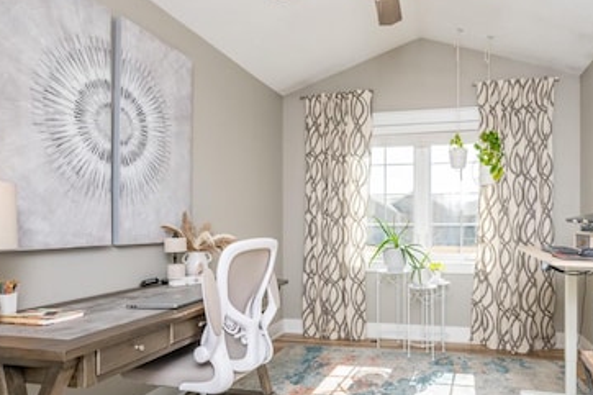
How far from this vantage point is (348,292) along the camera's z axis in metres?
3.88

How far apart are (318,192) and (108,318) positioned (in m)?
2.61

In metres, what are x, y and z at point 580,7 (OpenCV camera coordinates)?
(1.86, -1.24, 2.43)

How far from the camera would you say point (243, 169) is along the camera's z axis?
3.59 meters

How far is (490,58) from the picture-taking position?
3600 mm

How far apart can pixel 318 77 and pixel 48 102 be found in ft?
8.70

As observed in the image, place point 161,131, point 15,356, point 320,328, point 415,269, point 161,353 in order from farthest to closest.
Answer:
point 320,328
point 415,269
point 161,131
point 161,353
point 15,356

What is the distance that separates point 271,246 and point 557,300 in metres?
2.80

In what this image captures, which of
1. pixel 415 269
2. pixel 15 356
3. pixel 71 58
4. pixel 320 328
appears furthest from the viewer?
pixel 320 328

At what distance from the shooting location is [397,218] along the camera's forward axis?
12.7 feet

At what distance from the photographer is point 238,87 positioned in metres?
3.56

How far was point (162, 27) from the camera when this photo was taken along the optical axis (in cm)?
274

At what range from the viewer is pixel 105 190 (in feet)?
7.40

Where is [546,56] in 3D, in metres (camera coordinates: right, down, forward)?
(2.14, -1.20, 3.20)

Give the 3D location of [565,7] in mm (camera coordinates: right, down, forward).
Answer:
(1795, -1258, 2488)

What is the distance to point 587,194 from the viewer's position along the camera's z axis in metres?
3.05

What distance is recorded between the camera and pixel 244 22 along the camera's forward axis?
9.90 feet

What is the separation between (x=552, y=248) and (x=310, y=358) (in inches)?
83.7

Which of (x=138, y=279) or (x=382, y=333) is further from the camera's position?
(x=382, y=333)

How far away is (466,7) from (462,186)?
4.96 feet

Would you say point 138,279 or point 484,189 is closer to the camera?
point 138,279

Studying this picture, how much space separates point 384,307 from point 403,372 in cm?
96

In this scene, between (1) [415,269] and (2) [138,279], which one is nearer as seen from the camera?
(2) [138,279]
